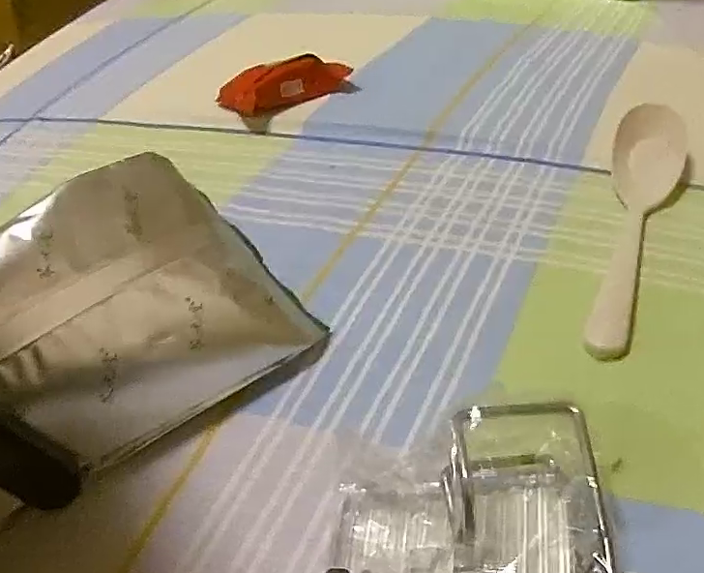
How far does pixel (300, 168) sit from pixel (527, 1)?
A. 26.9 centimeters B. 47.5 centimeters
A
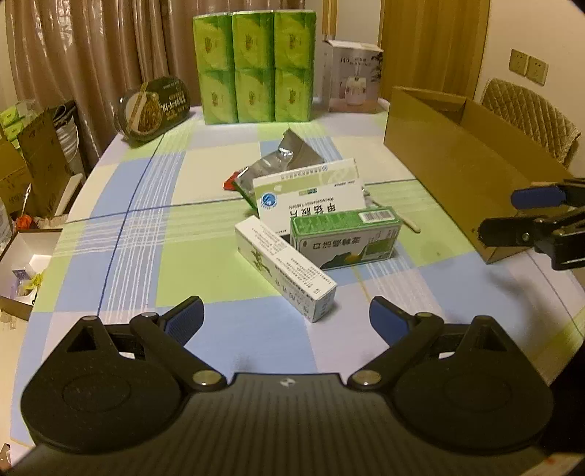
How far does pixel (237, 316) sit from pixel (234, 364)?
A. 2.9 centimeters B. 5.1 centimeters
B
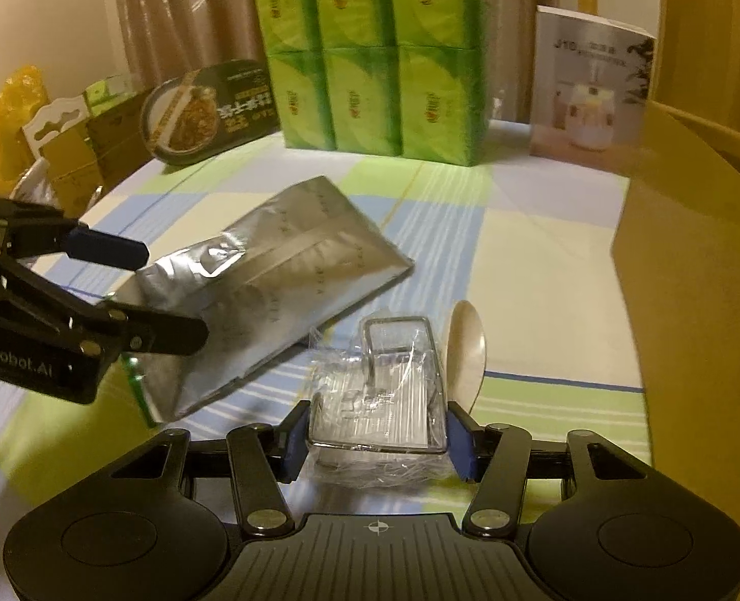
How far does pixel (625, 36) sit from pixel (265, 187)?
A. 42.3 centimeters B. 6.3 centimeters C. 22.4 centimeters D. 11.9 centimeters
A
